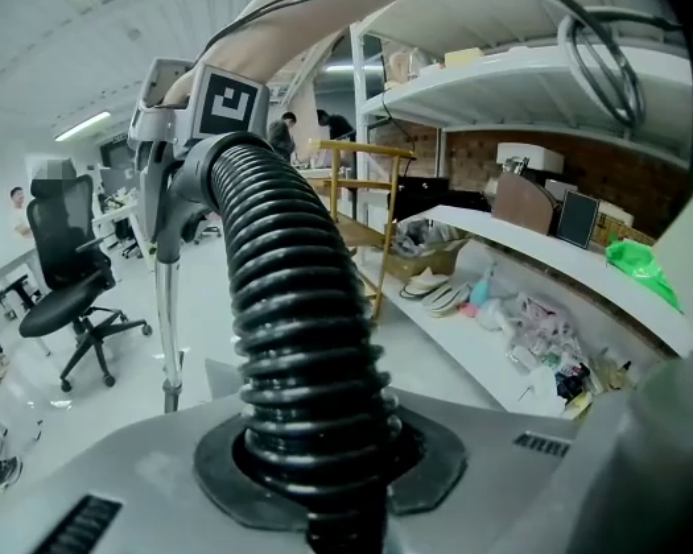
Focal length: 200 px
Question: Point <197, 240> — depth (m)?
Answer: 2.382 meters.

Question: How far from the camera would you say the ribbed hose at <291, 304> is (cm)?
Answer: 5.2 centimeters.

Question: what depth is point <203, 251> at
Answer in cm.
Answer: 205.6 centimeters.

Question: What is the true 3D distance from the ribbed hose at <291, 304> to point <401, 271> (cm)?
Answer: 96.5 centimeters.

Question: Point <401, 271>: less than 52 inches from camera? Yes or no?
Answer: Yes.

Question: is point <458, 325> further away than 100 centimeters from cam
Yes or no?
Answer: No.

